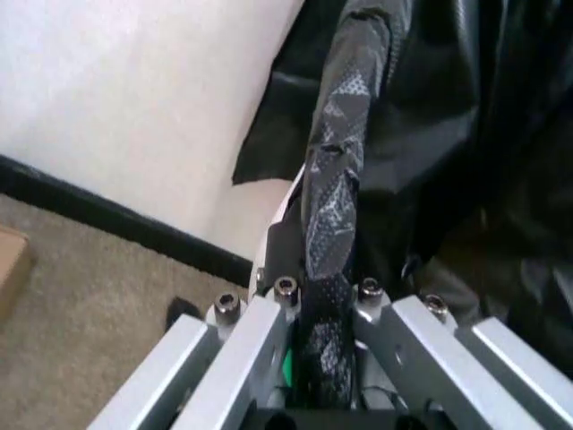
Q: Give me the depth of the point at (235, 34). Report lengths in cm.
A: 30.7 centimeters.
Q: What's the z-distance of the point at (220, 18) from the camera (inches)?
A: 11.7 inches.
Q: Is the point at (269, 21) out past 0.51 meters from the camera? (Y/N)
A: N.
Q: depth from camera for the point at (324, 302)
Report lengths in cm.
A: 8.9 centimeters.
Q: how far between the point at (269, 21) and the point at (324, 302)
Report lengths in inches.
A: 10.9 inches.
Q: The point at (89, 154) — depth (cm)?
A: 37.4 centimeters.
